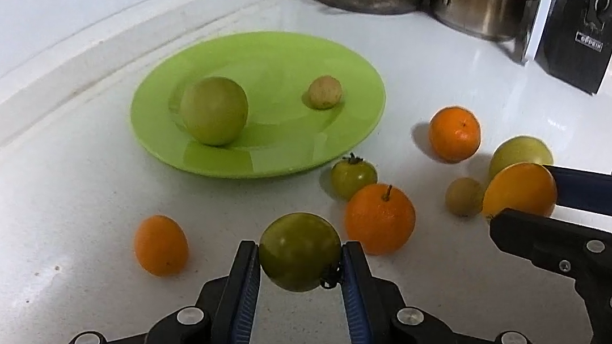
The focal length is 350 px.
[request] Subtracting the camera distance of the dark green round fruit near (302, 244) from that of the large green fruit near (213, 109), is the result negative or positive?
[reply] Positive
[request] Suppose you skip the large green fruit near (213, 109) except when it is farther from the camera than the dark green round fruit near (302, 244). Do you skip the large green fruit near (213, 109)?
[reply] No
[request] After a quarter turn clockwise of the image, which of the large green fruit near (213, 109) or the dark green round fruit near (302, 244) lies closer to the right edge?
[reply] The large green fruit
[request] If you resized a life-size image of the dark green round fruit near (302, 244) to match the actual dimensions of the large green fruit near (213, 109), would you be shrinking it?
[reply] No
